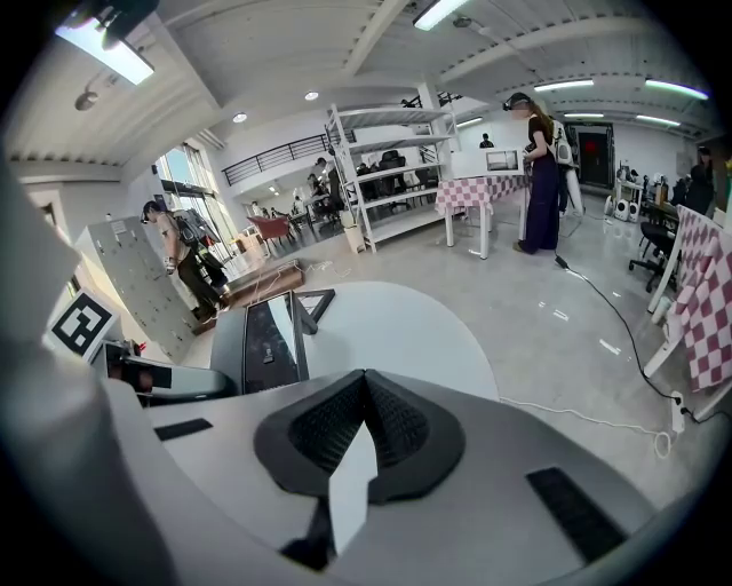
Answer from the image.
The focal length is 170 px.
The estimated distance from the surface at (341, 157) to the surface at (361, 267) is 1.51m.
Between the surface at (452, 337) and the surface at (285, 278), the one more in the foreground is the surface at (452, 337).
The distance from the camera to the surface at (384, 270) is 1.86m.
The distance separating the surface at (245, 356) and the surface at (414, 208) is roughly 3.55m.
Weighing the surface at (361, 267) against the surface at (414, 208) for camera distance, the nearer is the surface at (361, 267).
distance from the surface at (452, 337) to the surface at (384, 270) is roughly 1.67m
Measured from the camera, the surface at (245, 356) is 0.17m away.
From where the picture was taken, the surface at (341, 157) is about 1.95m away.
